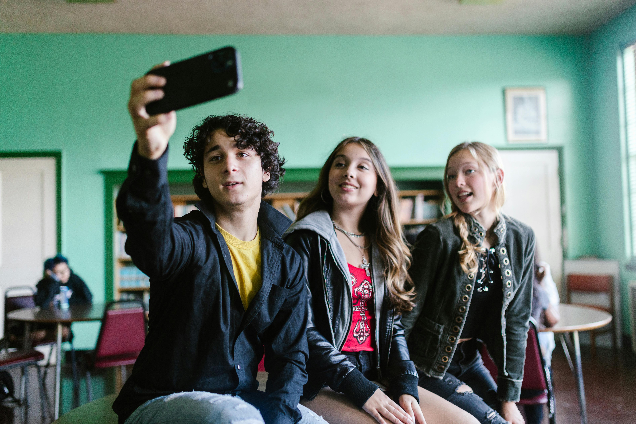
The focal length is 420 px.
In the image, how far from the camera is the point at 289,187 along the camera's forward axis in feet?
17.4

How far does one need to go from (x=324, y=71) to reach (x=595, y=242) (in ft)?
13.2

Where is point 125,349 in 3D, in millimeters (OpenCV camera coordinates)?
(-1415, 1008, 3064)

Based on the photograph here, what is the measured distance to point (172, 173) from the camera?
4.84 meters

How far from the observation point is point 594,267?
4.90 metres

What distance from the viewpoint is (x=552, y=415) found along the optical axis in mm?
1780

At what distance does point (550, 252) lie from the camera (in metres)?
5.17

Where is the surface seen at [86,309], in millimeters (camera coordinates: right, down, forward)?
(-1946, 820, 3510)

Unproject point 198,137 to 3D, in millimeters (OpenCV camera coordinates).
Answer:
(-368, -228, 1284)

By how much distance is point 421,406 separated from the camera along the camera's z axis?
141cm

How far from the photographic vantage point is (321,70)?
5.20 metres

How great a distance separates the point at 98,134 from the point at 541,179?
546 cm

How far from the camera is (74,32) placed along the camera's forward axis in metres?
5.02

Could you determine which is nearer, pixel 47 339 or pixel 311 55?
pixel 47 339

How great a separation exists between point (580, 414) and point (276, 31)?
15.8ft

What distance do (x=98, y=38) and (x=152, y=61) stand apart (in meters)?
0.68

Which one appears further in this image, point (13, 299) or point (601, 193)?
point (601, 193)

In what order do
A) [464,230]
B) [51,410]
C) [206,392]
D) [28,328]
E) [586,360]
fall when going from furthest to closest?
[586,360], [28,328], [51,410], [464,230], [206,392]

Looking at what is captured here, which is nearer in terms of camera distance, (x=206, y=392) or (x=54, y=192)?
(x=206, y=392)

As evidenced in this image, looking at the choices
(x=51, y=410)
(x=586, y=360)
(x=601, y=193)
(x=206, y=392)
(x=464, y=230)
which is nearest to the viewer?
(x=206, y=392)

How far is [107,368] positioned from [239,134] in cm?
417

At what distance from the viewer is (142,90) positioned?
75 cm

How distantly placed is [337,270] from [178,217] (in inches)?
24.8
